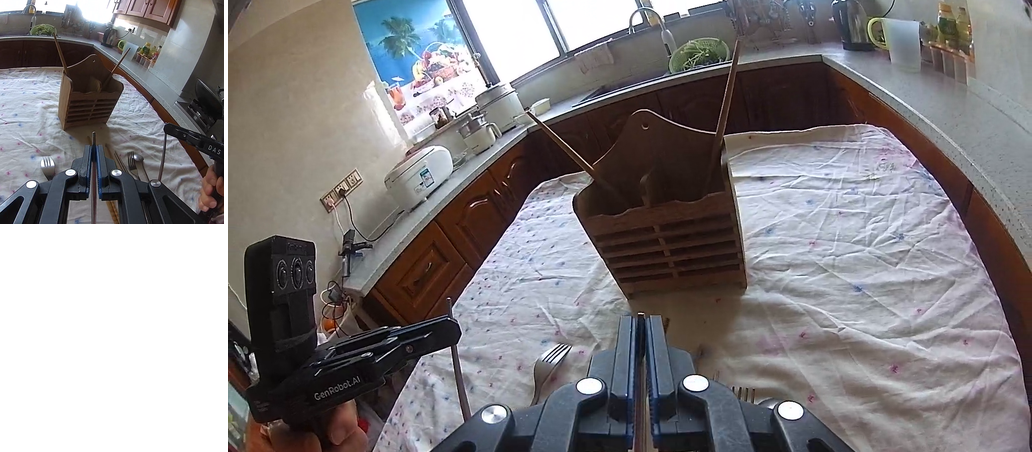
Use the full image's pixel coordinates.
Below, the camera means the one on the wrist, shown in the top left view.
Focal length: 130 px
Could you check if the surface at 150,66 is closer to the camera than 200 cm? Yes.
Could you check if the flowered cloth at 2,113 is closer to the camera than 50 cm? Yes.
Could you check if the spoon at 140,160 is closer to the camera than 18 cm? No.
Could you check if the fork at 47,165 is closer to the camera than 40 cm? Yes.
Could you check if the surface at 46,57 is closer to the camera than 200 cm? Yes.
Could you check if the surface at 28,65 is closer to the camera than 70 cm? No.
